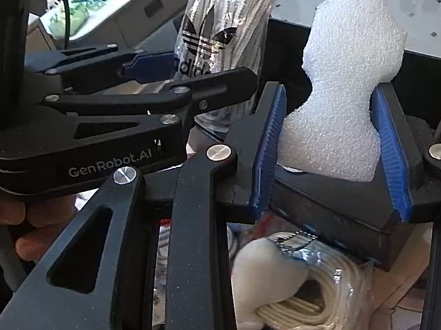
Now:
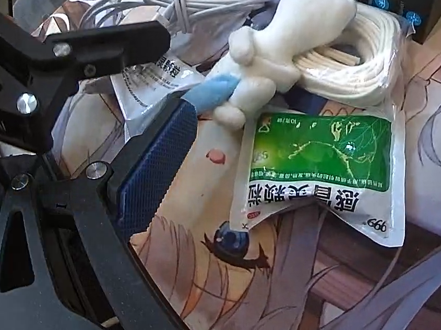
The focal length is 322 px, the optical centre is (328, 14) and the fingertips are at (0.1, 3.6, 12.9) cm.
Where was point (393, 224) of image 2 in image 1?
out of view
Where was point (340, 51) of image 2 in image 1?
[299, 299]
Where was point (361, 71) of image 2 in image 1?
[319, 322]
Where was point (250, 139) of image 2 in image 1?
out of view
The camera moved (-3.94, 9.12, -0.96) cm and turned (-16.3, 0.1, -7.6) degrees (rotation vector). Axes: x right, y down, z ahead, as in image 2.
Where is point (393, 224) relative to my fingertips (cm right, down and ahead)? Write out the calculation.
In image 1: out of view, so can't triangulate
Estimated depth ≈ 11.0 cm
Right of the camera ≈ 2.7 cm
Down from the camera ≈ 8.7 cm
From the fingertips = (right, down, depth) - fingertips = (2.7, 8.7, 11.0) - (0.1, 3.6, 12.9) = (2.6, 5.1, -1.9) cm
Between the fingers? no
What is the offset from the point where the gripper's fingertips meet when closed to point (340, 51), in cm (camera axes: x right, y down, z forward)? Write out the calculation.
In image 1: (299, 299)
Lens distortion: too large to triangulate
Estimated depth ≈ 16.8 cm
Right of the camera = (x - centre x) · depth / focal length = (340 - 328) · 16.8 / 322 = 0.6 cm
Down from the camera = (y - centre y) · depth / focal length = (51 - 14) · 16.8 / 322 = 1.9 cm
From the fingertips = (right, down, depth) - fingertips = (0.6, 1.9, 16.8) - (0.1, 3.6, 12.9) = (0.5, -1.7, 3.9) cm
Between the fingers? no
